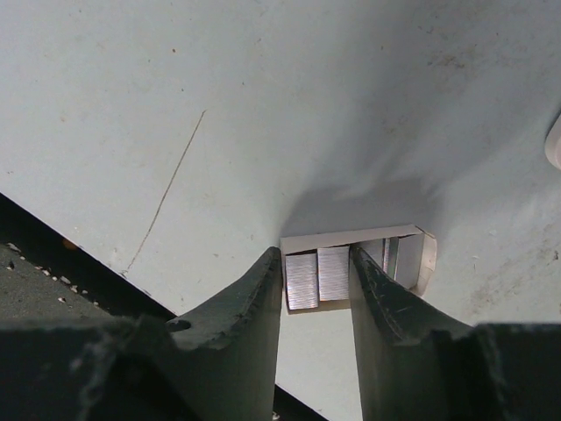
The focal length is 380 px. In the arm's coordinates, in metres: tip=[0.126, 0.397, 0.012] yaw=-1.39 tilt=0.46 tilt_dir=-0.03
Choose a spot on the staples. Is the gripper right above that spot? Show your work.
Staples: pixel (319, 278)
Where the gripper would land: (315, 256)
Gap right in the picture ≈ 0.000 m
Gap up in the picture ≈ -0.003 m
Picture right, in the arm's axes = (cos(yaw), sin(yaw)) = (cos(-1.39), sin(-1.39)) = (0.180, -0.984)
Picture up, in the arm's axes = (-sin(yaw), cos(yaw)) = (0.984, 0.180)
Move = gap right × picture right + gap up × picture up = 0.000 × (0.180, -0.984) + (-0.003) × (0.984, 0.180) = (-0.003, -0.001) m
Goal = tip + move = (0.126, 0.397) + (-0.003, -0.001) = (0.123, 0.396) m
Distance to move = √((-0.003)² + (-0.001)²) = 0.003 m
Lined up (within 0.02 m)? 0.003 < 0.02, so yes
